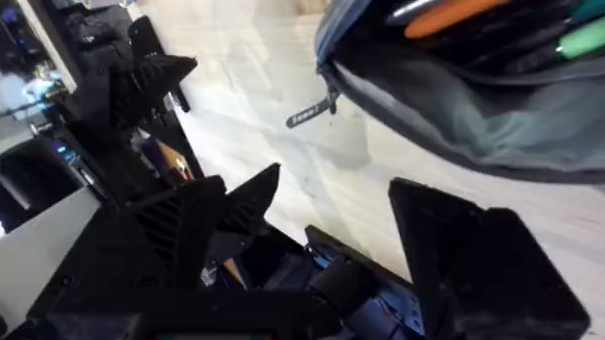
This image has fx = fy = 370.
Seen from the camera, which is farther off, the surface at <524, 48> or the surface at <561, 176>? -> the surface at <524, 48>
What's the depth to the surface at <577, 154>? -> 113mm
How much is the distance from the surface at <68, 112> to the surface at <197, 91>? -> 345mm
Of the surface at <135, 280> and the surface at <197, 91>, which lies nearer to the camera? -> the surface at <135, 280>
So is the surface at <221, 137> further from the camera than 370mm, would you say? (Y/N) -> Y
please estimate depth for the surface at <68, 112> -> 289mm
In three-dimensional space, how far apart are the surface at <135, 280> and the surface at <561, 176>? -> 135mm
